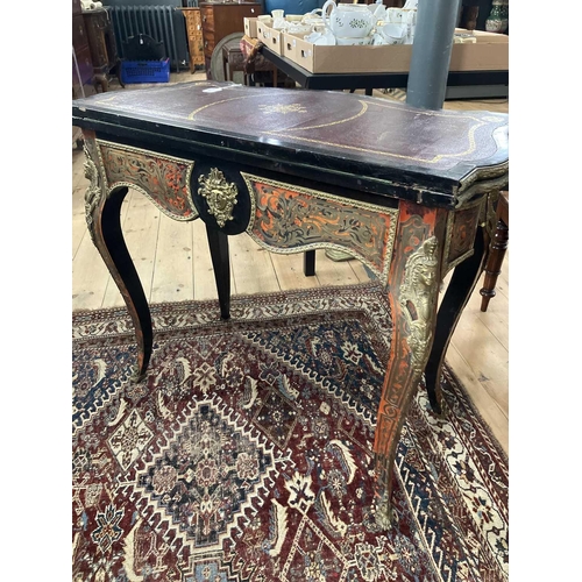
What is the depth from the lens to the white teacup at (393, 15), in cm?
169.0
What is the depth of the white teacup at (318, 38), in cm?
162.9
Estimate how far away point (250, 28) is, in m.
2.709
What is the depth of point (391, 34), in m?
1.636
